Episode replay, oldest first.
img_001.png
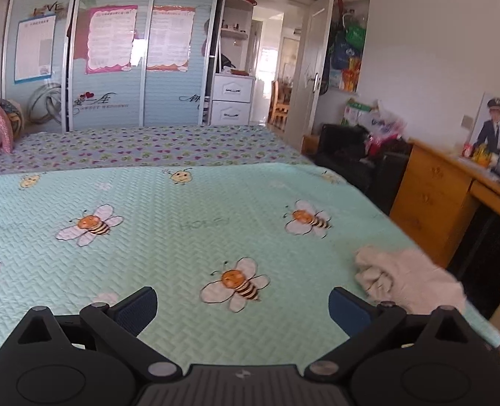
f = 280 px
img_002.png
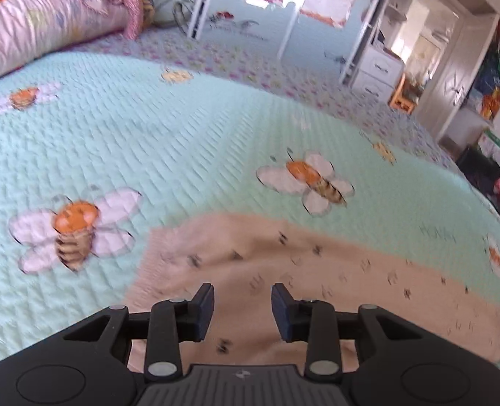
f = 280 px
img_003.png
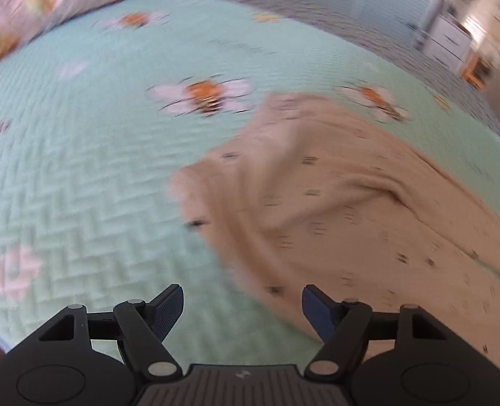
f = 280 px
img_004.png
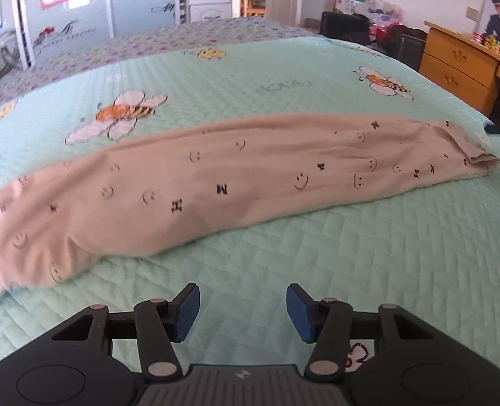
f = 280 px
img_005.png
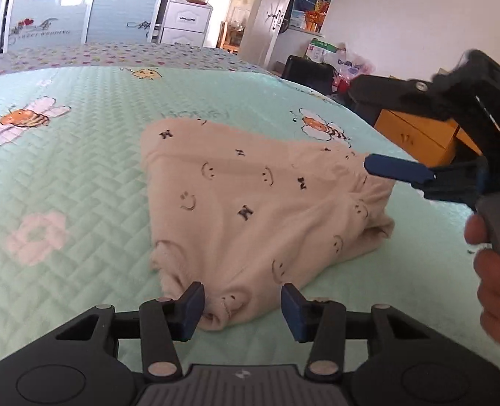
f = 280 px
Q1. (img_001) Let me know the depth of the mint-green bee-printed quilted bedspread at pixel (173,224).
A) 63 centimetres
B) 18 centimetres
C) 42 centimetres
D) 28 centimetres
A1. A) 63 centimetres

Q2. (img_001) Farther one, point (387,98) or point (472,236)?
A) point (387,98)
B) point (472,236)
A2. A) point (387,98)

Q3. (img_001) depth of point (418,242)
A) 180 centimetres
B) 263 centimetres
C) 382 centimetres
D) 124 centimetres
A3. D) 124 centimetres

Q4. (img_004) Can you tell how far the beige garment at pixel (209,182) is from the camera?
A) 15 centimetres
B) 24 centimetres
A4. B) 24 centimetres

